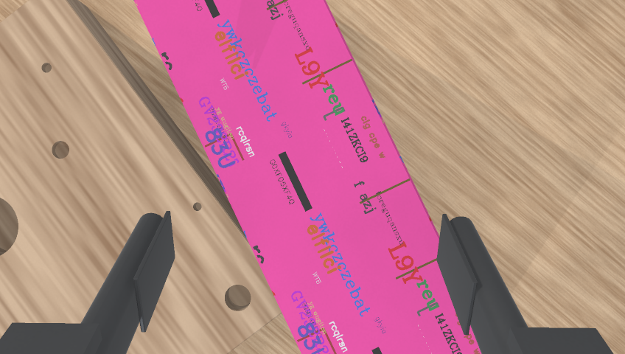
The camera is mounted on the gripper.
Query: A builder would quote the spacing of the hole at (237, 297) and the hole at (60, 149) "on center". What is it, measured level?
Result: About 116 mm.
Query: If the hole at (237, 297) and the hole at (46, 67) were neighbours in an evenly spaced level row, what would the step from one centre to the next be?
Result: About 151 mm.
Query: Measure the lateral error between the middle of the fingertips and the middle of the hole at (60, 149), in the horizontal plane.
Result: About 132 mm.
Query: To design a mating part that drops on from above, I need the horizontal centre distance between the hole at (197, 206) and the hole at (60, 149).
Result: About 75 mm.
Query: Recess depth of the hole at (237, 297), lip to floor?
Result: About 11 mm.
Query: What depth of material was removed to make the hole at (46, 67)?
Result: About 4 mm.
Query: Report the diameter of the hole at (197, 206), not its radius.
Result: About 4 mm.
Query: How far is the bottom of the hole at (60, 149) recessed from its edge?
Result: About 4 mm.
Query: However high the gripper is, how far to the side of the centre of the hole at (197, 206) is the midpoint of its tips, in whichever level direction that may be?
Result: About 59 mm.
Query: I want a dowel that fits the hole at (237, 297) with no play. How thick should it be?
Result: About 13 mm.
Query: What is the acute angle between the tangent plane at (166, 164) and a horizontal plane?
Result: About 0 deg.
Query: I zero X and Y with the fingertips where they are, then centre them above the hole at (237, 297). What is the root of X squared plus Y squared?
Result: About 56 mm.
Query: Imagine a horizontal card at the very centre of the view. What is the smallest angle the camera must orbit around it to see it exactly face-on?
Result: About 2 deg.
